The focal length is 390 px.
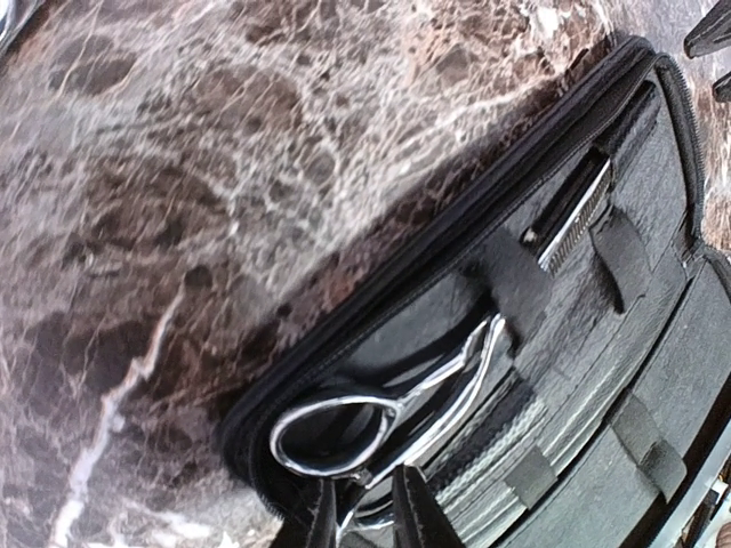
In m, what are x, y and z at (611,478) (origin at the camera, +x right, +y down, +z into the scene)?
(0.116, 0.092, 0.135)

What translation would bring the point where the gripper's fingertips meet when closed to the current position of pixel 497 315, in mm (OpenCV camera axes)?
(34, -44, 4)

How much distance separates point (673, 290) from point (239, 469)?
7.60 inches

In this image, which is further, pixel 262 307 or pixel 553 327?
pixel 553 327

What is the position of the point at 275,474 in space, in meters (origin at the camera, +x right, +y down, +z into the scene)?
(-0.020, 0.049, 0.087)

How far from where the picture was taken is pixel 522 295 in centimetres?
9.5

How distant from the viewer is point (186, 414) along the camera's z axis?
0.084m

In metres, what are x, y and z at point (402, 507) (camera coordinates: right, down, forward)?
(0.010, 0.047, 0.070)

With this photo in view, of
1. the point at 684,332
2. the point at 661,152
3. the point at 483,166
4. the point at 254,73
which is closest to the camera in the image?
the point at 254,73

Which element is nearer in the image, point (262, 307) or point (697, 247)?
point (262, 307)

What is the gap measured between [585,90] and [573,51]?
2.0 centimetres

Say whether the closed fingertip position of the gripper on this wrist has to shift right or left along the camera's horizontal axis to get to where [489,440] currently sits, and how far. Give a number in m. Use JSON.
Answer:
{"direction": "right", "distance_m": 0.039}

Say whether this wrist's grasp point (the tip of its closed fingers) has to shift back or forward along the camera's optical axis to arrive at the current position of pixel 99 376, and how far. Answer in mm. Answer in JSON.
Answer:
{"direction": "back", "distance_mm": 18}

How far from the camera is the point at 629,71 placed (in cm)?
10.4

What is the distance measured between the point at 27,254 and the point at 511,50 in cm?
13.7

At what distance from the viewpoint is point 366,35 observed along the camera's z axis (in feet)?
0.270

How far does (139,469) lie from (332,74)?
0.355 feet

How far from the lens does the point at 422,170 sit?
0.095 meters

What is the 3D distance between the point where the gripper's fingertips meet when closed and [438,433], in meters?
0.024

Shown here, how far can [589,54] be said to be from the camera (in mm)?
111

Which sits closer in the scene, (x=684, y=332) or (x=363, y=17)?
(x=363, y=17)

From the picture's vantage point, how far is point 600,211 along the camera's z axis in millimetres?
114

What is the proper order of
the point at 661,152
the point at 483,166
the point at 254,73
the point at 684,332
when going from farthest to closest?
the point at 684,332
the point at 661,152
the point at 483,166
the point at 254,73

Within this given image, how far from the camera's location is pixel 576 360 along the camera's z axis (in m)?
0.123

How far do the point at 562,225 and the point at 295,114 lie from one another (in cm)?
8.0

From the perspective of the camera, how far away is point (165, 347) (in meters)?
0.080

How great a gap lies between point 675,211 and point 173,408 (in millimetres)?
209
